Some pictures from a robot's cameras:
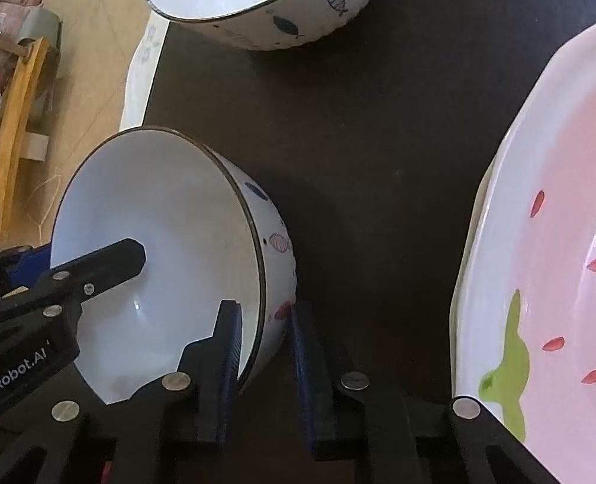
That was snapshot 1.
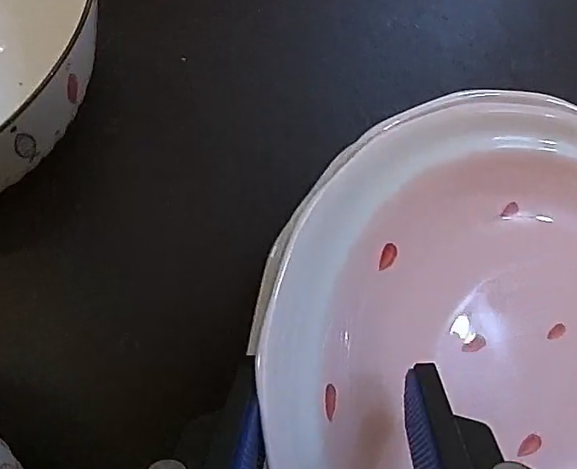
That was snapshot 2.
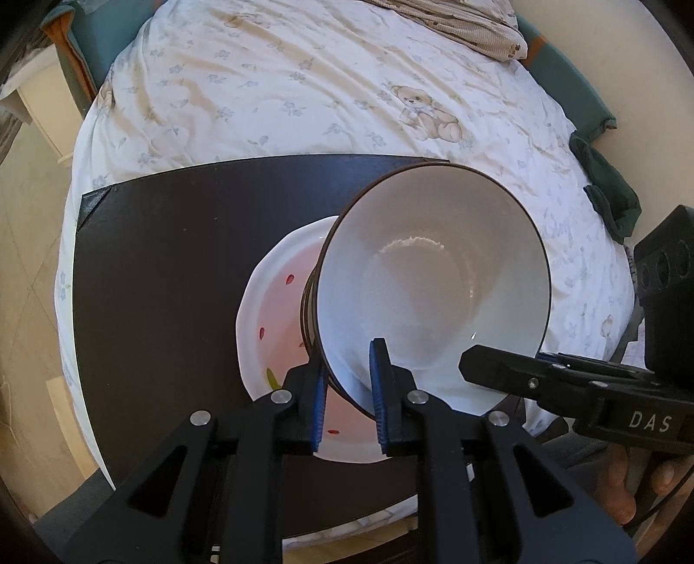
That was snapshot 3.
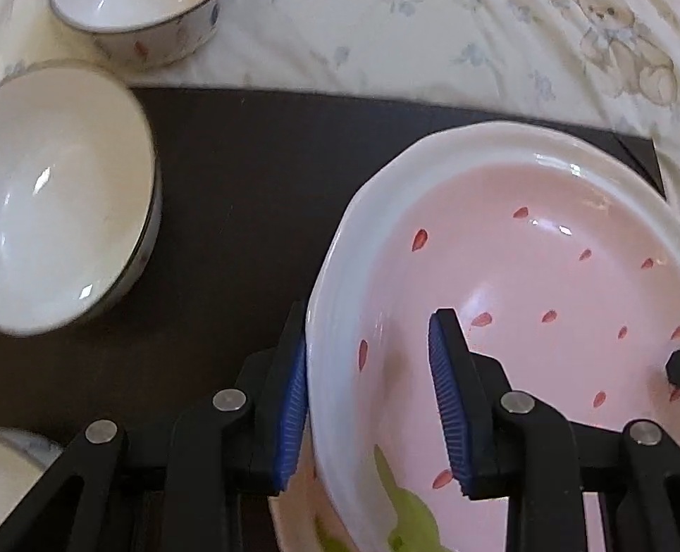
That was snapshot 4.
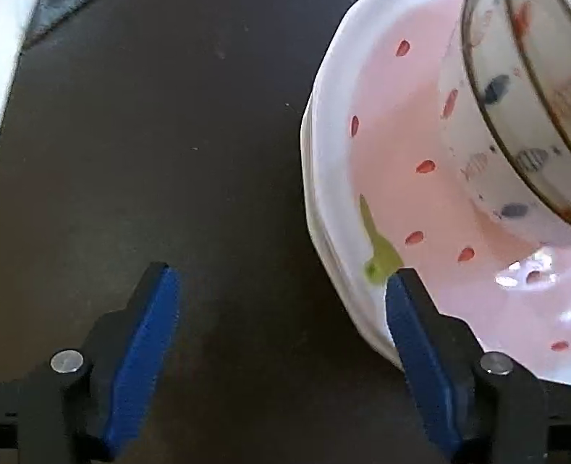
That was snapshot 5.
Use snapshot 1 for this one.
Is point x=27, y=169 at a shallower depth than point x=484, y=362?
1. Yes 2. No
2
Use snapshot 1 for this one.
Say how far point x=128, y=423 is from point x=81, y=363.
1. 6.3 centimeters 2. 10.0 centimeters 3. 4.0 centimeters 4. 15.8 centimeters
2
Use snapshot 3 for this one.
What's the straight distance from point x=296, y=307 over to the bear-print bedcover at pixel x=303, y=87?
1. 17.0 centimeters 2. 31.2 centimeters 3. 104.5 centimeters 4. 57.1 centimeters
2
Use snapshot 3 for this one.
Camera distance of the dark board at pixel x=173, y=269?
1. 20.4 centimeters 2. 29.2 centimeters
1
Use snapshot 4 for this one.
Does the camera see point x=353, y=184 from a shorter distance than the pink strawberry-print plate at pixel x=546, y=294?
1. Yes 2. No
2
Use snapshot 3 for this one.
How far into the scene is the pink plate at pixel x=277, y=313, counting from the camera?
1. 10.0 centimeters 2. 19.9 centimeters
2
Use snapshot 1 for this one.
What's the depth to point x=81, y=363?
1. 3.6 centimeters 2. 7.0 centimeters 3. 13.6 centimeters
3
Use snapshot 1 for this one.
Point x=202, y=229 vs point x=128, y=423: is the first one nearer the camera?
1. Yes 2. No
2
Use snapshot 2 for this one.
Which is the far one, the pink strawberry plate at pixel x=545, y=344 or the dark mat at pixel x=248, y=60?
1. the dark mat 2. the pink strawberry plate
1
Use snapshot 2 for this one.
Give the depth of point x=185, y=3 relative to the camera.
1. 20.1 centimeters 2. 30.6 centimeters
1
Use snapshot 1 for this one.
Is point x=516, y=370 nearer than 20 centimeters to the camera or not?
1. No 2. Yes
2
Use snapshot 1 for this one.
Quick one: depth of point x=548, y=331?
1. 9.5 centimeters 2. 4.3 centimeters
1
